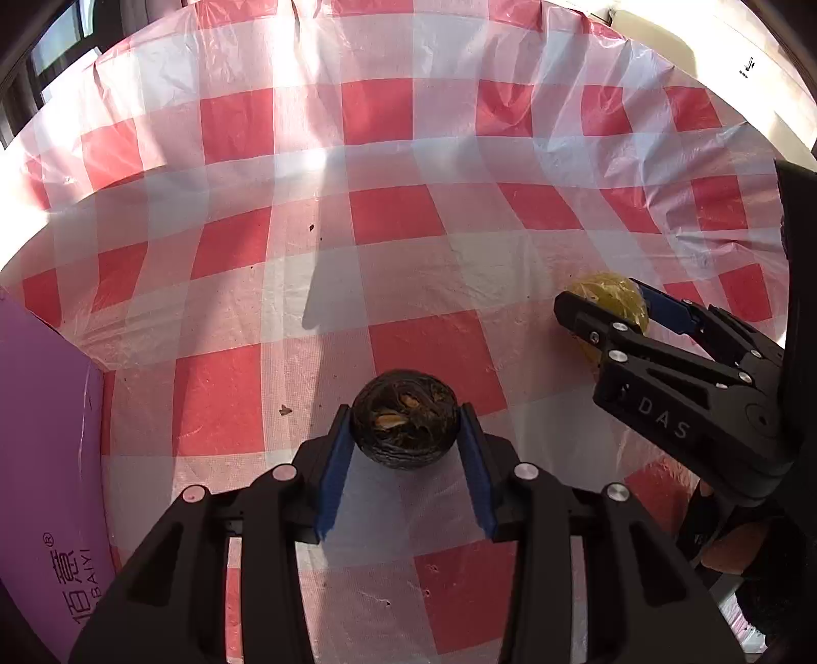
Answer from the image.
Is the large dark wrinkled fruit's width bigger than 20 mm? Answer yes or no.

yes

